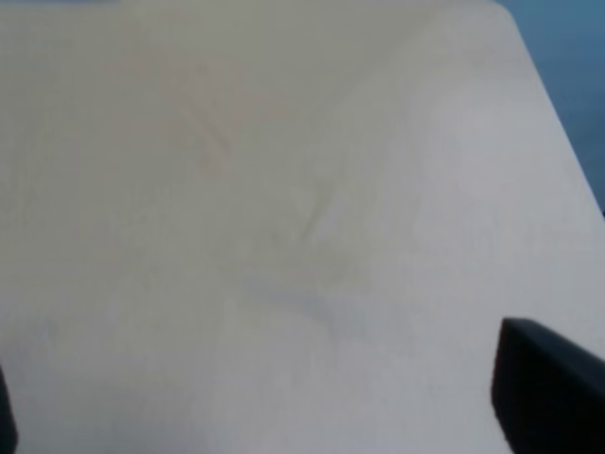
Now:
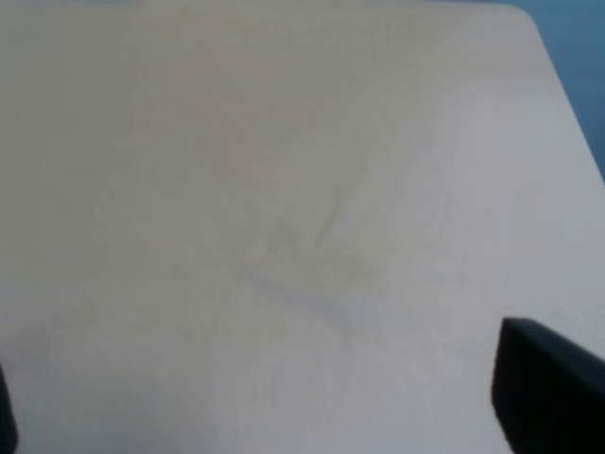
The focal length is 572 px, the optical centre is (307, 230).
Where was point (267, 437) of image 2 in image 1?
[184, 401]
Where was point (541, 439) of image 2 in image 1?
on the gripper
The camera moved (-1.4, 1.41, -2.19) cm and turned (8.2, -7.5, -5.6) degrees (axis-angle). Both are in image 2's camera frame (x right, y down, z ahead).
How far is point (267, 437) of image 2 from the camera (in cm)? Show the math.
Same point in image 1: (184, 401)
Lens distortion: small
With the camera's turn undone = (184, 401) rotated by (-8.2, 7.5, 5.6) degrees = (236, 480)
Shift in y = 480 − 437 = 43 px
Pixels from centre = 480 − 230 = 250 px
Depth = (focal length × move down − pixels from centre × move ahead) ÷ shift = (572 × 1.41 − 250 × (-2.19)) ÷ 43 = (806.52 − (-547.5)) ÷ 43 = 1354.02 ÷ 43 = 31.5 cm
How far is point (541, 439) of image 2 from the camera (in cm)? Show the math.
Same point in image 1: it moves with the camera, so can't triangulate
Depth ≈ 9.7 cm
